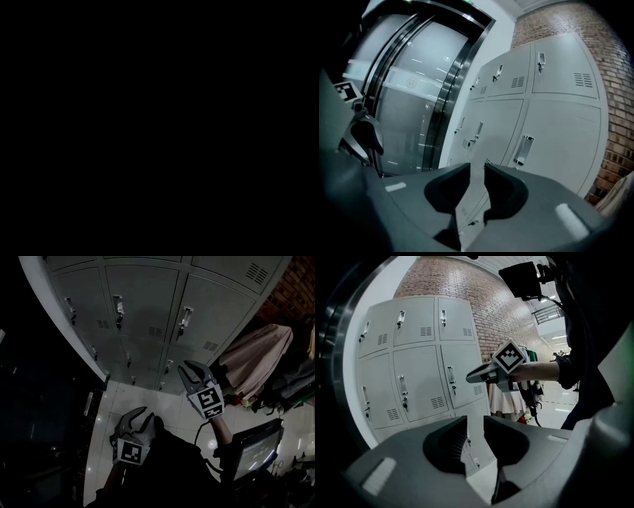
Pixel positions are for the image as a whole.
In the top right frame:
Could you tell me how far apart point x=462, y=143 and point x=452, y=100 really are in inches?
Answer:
16.7 in
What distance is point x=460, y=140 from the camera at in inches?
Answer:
25.0 in
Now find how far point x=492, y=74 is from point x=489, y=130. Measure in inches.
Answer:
17.3 in
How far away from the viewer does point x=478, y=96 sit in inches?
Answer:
23.3 in
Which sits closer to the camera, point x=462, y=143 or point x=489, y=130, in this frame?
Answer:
point x=489, y=130
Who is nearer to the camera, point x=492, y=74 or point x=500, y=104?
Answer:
point x=500, y=104
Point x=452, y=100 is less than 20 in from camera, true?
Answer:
no
